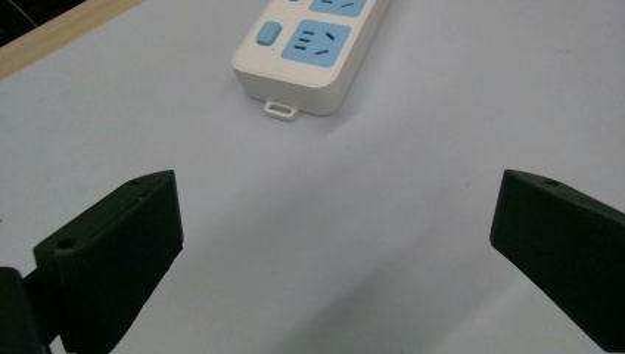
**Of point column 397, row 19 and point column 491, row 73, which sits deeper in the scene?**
It would be point column 397, row 19.

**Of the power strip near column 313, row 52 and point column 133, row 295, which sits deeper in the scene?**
It would be the power strip near column 313, row 52.

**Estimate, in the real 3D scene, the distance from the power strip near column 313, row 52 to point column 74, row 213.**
Around 18.0 cm.

